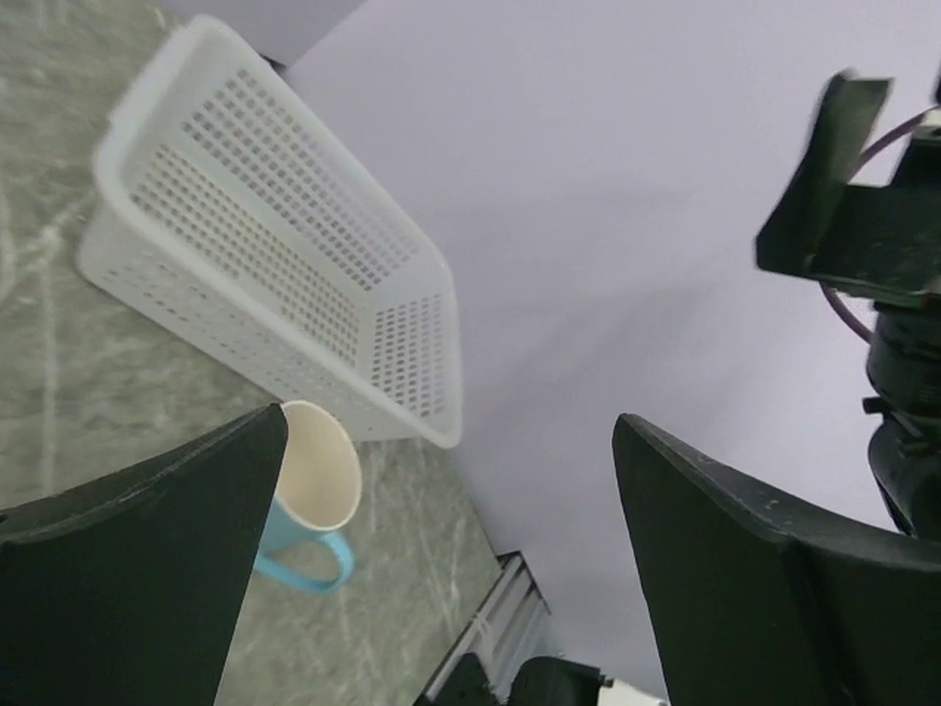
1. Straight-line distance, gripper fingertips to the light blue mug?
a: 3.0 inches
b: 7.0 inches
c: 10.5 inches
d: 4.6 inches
c
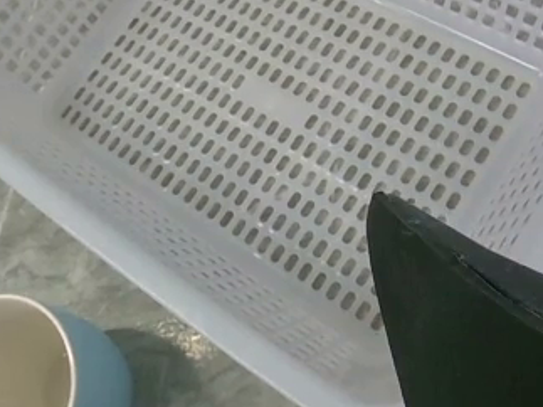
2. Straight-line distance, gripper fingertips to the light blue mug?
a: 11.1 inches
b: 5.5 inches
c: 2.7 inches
a
